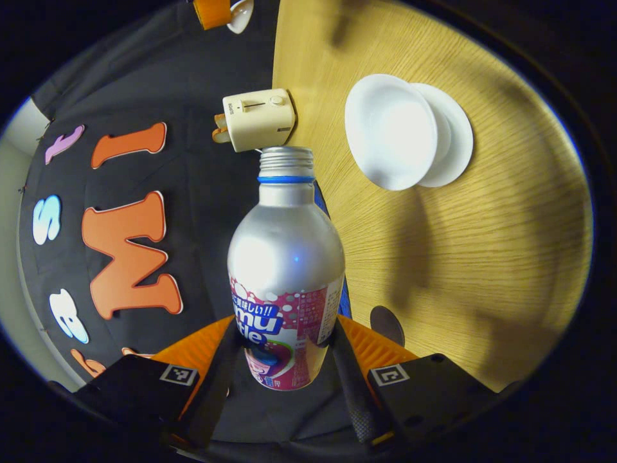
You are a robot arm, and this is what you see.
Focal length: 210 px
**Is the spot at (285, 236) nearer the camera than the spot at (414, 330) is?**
Yes

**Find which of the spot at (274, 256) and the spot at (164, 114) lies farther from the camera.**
The spot at (164, 114)

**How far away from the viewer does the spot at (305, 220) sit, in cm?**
Around 8.9 centimetres

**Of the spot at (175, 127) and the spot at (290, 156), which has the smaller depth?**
The spot at (290, 156)

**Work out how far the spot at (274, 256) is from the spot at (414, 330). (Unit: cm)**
Around 21.5 centimetres

